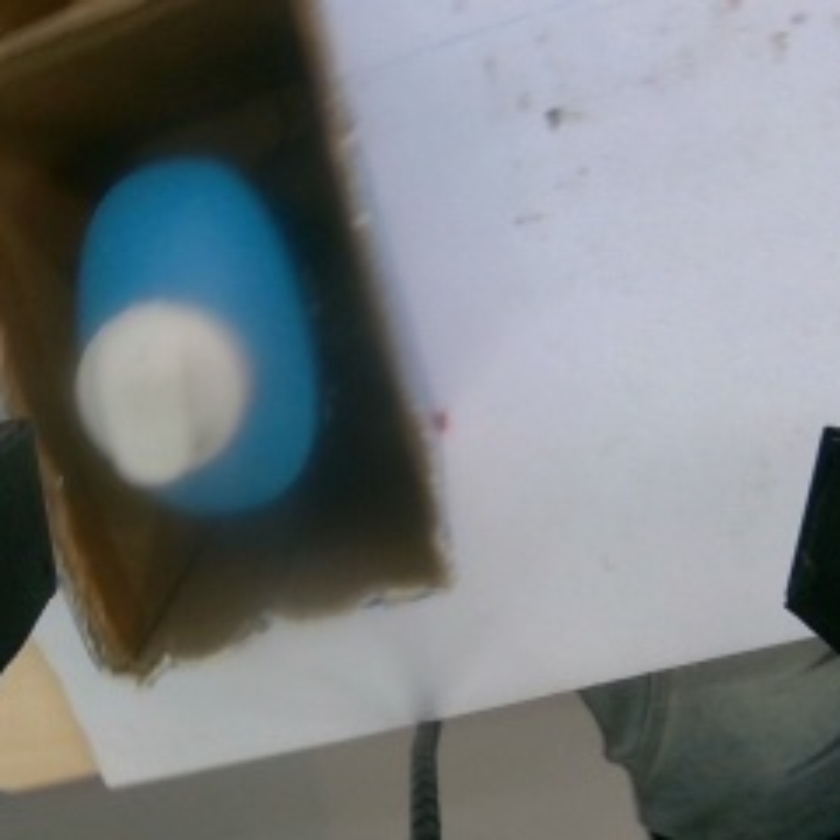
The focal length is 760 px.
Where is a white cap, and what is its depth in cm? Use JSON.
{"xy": [166, 365], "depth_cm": 14.0}
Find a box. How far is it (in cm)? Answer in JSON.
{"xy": [36, 92], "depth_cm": 19.7}
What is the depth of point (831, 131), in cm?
30.0
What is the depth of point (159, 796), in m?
1.143
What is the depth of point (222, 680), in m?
0.374
